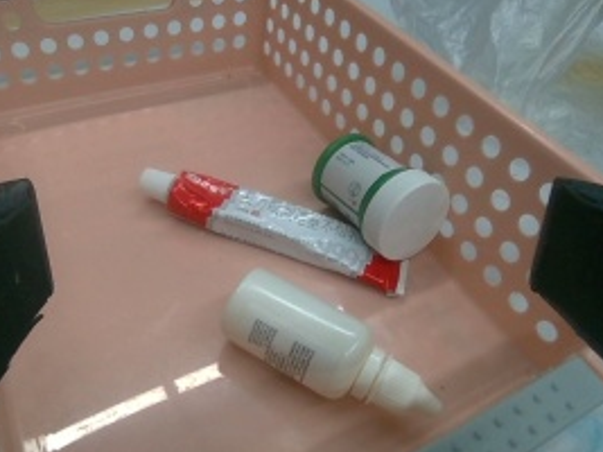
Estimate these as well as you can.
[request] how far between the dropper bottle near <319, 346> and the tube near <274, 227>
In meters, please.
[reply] 0.069 m
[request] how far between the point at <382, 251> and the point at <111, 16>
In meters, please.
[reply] 0.206 m
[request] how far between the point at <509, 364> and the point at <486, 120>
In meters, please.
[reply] 0.101 m
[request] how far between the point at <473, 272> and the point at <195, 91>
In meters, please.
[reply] 0.205 m
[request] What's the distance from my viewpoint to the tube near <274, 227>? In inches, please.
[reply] 8.9 in
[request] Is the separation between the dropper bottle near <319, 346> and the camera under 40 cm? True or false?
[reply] true
